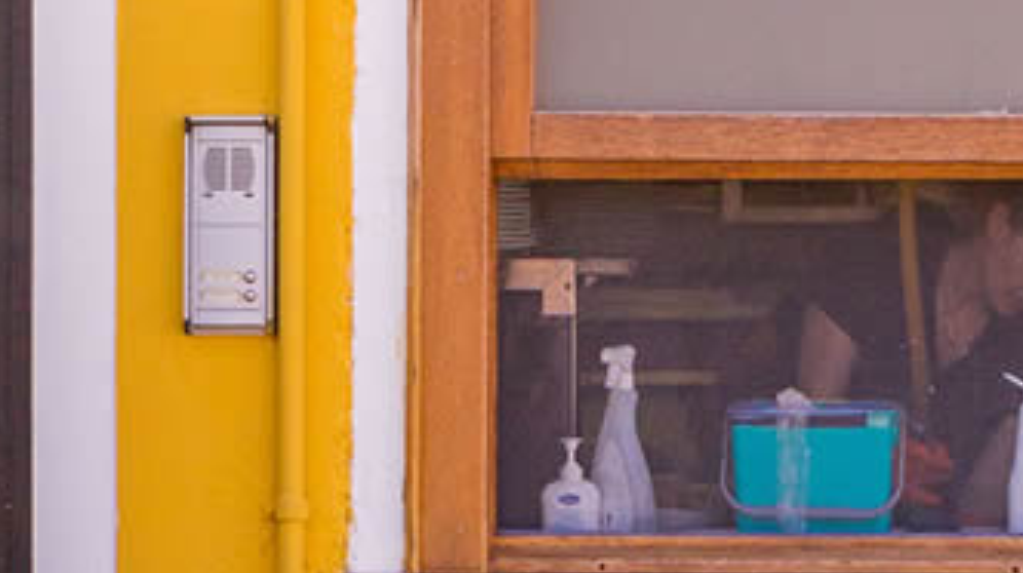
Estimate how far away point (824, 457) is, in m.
6.32
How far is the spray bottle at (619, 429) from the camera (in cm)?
633.6
